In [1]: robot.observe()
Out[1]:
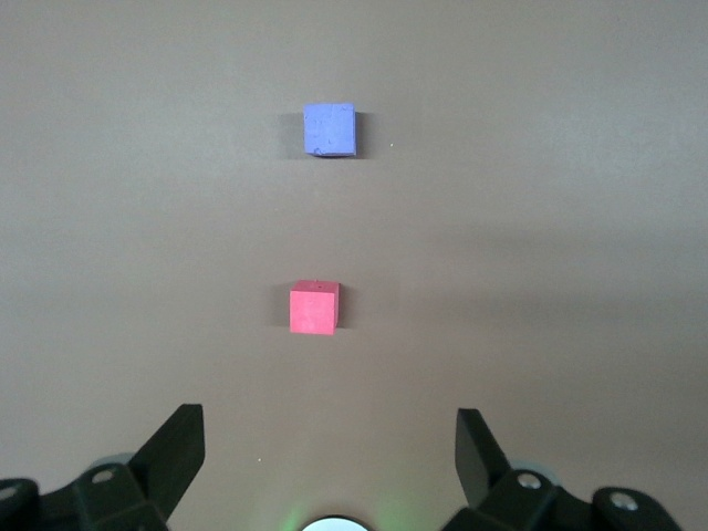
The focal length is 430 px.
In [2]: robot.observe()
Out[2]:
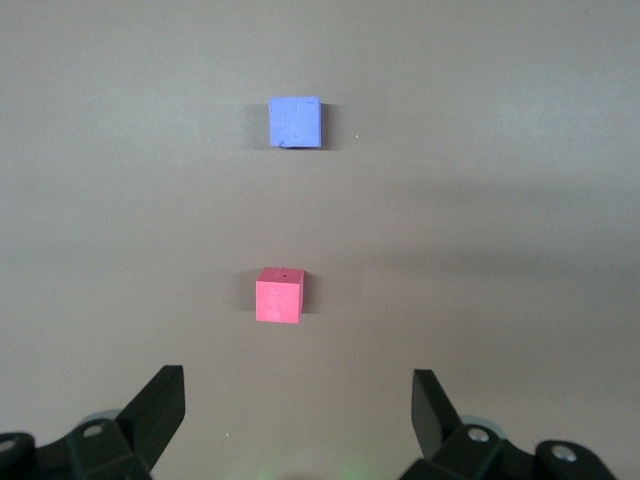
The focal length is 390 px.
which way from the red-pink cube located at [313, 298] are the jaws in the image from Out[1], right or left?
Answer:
Right
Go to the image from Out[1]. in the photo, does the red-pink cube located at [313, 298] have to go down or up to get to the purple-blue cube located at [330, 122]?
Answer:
Up
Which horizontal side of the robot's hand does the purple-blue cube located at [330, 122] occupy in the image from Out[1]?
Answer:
Left
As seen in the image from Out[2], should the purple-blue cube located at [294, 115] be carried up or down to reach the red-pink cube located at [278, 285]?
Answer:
Down
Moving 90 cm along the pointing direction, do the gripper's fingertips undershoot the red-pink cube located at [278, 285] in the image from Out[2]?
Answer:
No
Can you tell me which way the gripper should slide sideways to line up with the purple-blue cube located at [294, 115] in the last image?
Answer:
Left
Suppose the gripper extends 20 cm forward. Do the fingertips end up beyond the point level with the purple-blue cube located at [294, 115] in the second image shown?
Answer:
No
